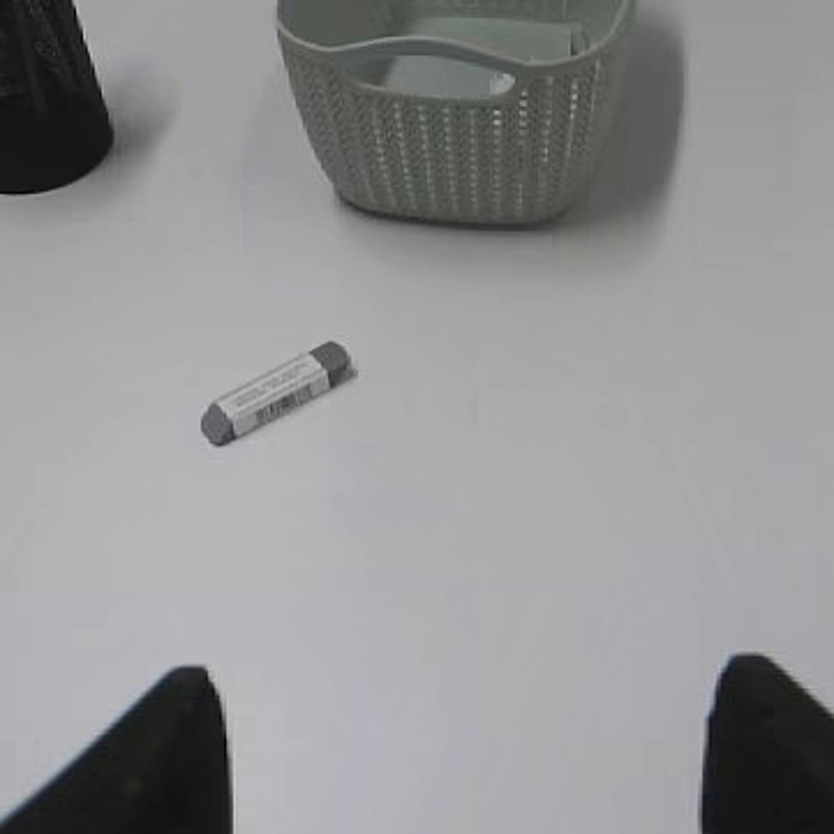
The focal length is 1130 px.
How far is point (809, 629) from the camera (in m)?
0.382
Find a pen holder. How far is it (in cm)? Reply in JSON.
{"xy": [1, 95], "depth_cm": 50.9}
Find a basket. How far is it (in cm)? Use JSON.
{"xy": [458, 130], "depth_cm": 46.9}
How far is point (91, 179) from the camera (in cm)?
54.7
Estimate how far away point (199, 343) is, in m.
0.475
